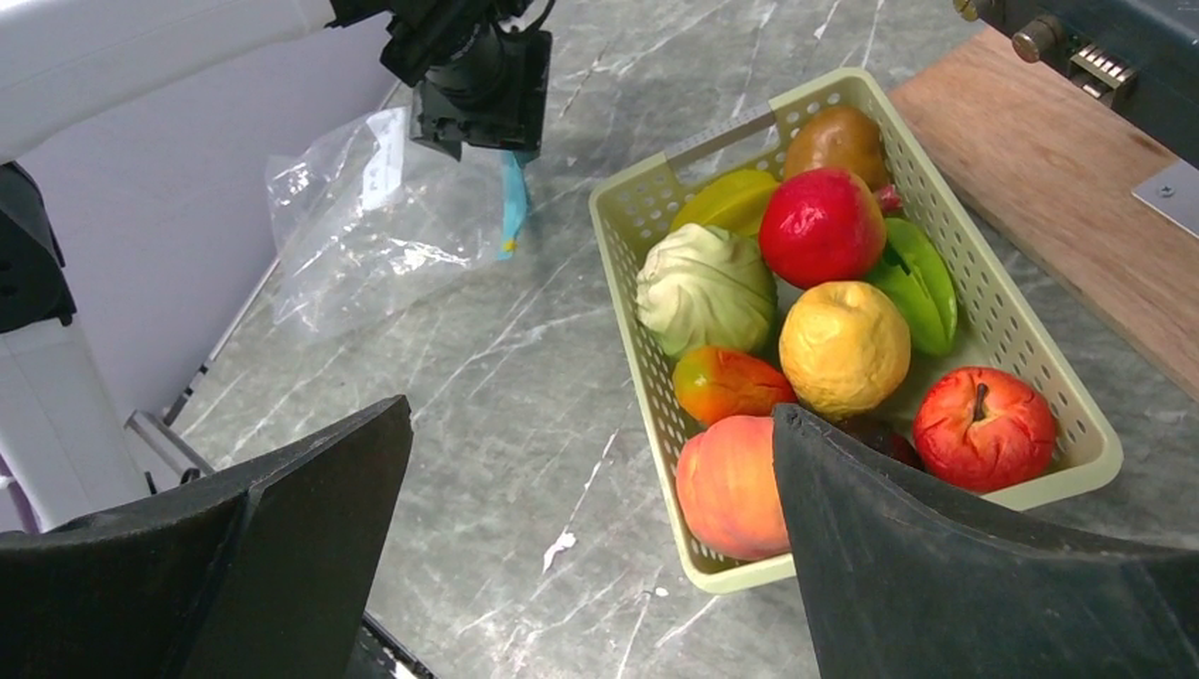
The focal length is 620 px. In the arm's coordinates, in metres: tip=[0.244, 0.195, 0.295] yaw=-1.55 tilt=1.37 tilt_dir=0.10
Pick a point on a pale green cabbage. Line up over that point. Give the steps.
Pale green cabbage: at (706, 279)
Going straight down, the gripper lands at: (753, 536)
Error right in the image ≈ -0.013 m
Error up in the image ≈ 0.152 m
Image right, in the arm's axes = (cos(yaw), sin(yaw)) = (cos(-1.55), sin(-1.55)) = (0.021, -1.000)
Image up, in the arm's axes = (-sin(yaw), cos(yaw)) = (1.000, 0.021)
Move = error right × image right + error up × image up = -0.013 × (0.021, -1.000) + 0.152 × (1.000, 0.021) = (0.152, 0.016) m
Target = tip + move = (0.244, 0.195) + (0.152, 0.016) = (0.396, 0.211) m
Length of the move = √(0.152² + 0.016²) = 0.153 m
Already lined up (within 0.02 m)? 0.153 ≥ 0.02, so no
